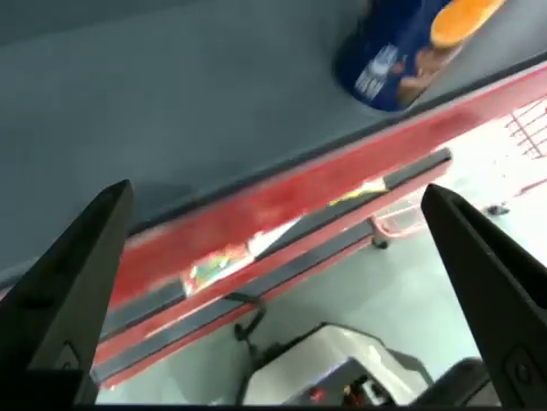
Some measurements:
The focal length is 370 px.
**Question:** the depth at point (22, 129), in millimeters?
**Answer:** 199

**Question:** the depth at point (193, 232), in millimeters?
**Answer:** 210

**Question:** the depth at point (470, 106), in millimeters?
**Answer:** 304

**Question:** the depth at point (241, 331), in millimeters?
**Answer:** 1024

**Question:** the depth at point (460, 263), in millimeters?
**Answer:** 107

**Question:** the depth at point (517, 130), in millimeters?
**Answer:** 731

